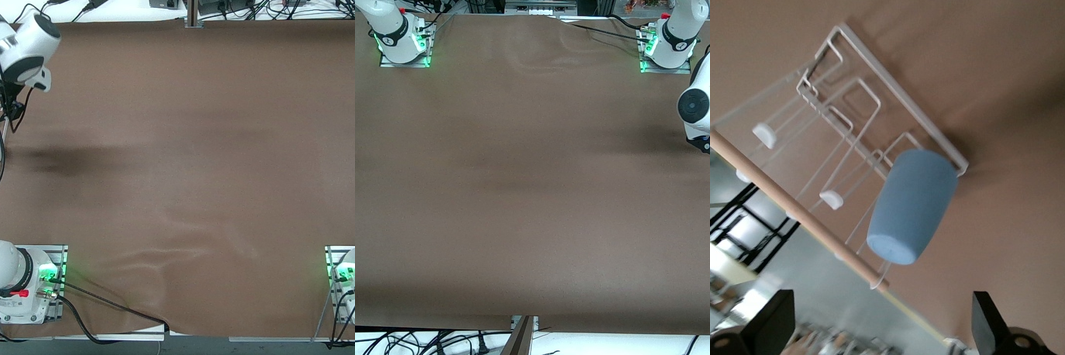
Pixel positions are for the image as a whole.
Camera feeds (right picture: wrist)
Operator: Does the extended centerline of the gripper come within 2 in of the wooden rod seen at (781, 199)?
(A) No
(B) Yes
Robot: (A)
Operator: Gripper needs to go left or right to reach the rack seen at (852, 90)?
(A) left
(B) right
Robot: (A)
Operator: So how far away from us is the wooden rod seen at (781, 199) in this picture?
(A) 11.3 in
(B) 21.6 in
(C) 41.6 in
Robot: (A)
Operator: The rack seen at (852, 90) — depth?
(A) 15.0 in
(B) 9.6 in
Robot: (A)
Operator: In the picture from the camera on the wrist, what's the up/down difference between the rack seen at (852, 90) and the gripper's direction line?
(A) down 6.3 in
(B) up 6.3 in
Robot: (B)
